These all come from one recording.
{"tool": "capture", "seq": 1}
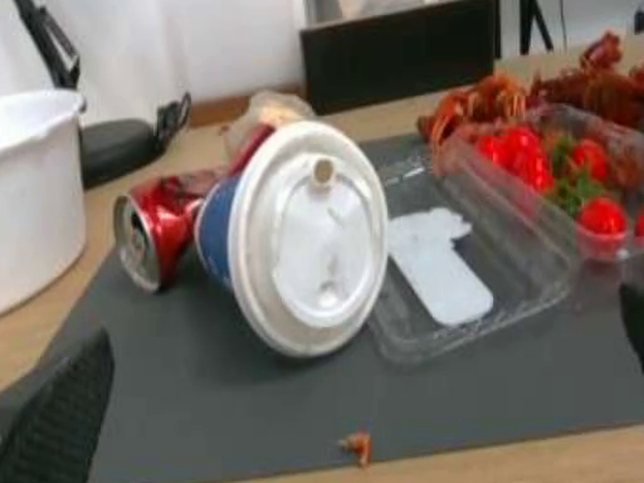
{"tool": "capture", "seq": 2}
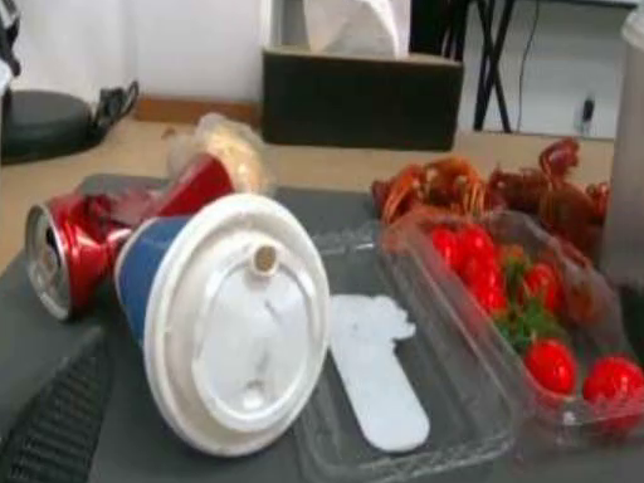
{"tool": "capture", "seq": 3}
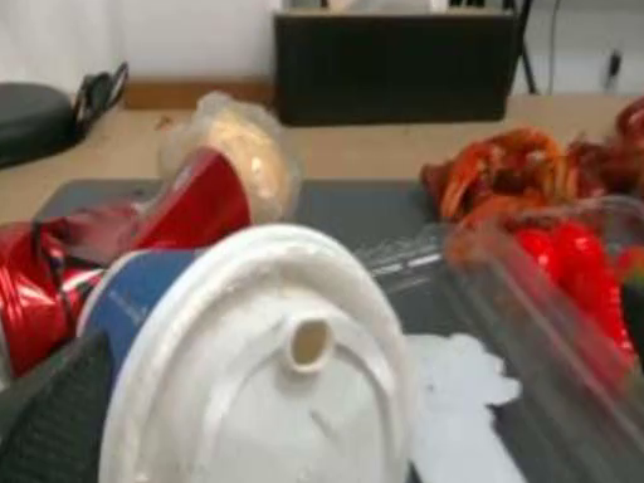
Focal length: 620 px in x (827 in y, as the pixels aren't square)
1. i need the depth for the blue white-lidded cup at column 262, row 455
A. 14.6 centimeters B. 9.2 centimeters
A
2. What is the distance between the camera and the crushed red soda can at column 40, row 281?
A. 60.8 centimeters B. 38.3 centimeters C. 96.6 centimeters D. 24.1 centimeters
D
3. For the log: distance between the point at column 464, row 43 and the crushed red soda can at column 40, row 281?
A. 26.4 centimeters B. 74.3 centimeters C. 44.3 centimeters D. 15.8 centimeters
C
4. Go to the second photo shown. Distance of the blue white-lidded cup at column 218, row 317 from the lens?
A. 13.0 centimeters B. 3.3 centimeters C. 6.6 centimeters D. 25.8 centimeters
D
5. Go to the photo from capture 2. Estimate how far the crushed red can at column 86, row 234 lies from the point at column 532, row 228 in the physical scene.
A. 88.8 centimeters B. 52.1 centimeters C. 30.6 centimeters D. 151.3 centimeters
C
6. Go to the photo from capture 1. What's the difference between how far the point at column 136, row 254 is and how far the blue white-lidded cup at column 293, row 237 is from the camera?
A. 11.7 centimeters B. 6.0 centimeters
A
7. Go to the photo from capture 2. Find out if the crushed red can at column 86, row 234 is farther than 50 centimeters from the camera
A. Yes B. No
B
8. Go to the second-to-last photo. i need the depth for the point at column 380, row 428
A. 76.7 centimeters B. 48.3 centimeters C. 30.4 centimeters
C
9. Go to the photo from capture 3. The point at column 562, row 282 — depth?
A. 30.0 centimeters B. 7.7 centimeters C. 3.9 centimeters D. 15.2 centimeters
A
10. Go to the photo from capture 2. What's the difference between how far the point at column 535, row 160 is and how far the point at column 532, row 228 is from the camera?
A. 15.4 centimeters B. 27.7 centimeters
B
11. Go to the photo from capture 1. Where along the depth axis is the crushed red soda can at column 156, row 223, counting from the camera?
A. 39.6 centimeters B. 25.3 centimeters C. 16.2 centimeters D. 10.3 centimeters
A
